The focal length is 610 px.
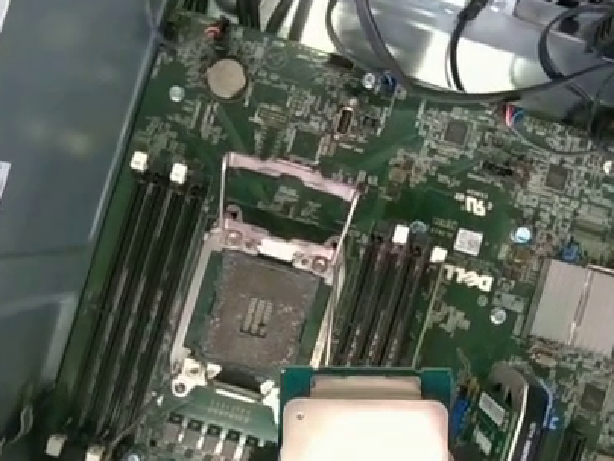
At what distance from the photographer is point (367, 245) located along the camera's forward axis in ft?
1.02

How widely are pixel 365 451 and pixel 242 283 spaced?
172 mm

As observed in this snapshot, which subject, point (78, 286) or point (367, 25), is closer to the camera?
point (367, 25)

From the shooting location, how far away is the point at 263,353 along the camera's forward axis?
31.3 cm

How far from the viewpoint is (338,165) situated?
316 mm

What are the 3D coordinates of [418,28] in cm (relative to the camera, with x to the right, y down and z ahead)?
(6.2, -11.1, 32.8)

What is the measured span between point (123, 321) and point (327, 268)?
109mm

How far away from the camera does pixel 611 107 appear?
31.4 cm

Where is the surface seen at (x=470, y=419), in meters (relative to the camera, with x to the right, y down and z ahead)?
(0.080, 0.092, 0.291)

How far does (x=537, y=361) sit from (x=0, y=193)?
261mm

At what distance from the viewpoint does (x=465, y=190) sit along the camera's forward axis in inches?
12.38

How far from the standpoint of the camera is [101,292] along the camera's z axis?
0.31 m

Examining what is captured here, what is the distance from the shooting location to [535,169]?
1.029ft

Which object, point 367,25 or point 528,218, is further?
point 528,218

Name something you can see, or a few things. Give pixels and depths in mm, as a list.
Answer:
- motherboard (455, 157): 315 mm
- open socket (254, 311): 314 mm

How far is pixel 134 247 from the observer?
316 mm

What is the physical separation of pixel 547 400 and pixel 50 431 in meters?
0.24

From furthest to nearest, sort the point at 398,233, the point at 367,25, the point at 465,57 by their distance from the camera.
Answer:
the point at 465,57 → the point at 398,233 → the point at 367,25
